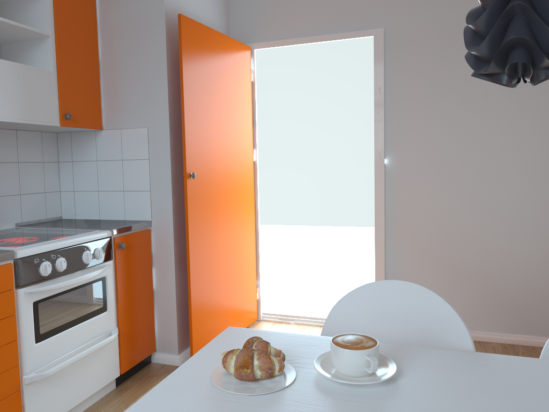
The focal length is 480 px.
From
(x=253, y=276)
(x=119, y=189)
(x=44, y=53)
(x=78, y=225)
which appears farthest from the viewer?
(x=253, y=276)

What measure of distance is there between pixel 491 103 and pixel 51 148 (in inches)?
109

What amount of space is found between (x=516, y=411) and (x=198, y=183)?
2.23 m

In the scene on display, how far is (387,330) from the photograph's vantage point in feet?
4.10

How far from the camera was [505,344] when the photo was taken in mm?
3031

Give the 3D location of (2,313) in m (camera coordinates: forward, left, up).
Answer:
(1.85, 1.00, -0.44)

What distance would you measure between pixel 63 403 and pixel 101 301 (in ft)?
1.60

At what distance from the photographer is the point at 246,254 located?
3401 mm

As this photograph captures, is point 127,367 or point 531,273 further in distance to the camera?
point 531,273

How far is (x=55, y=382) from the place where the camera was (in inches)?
83.2

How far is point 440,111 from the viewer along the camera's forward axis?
3078 mm

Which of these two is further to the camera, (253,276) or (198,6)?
(253,276)

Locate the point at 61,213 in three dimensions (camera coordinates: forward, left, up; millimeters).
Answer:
(3052, 1277, -81)

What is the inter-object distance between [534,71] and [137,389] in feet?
7.97

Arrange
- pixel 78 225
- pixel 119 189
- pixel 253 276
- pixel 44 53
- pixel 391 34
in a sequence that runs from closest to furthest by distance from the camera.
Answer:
1. pixel 44 53
2. pixel 78 225
3. pixel 119 189
4. pixel 391 34
5. pixel 253 276

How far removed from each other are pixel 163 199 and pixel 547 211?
234cm

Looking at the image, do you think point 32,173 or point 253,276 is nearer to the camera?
point 32,173

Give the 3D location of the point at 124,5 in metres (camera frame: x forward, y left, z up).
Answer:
(2.77, 0.79, 1.14)

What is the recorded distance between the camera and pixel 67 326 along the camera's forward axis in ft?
7.18

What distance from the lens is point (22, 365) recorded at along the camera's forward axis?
1950 mm

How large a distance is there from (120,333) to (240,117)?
1.61m

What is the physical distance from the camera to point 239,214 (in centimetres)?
330

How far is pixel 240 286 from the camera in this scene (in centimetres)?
333
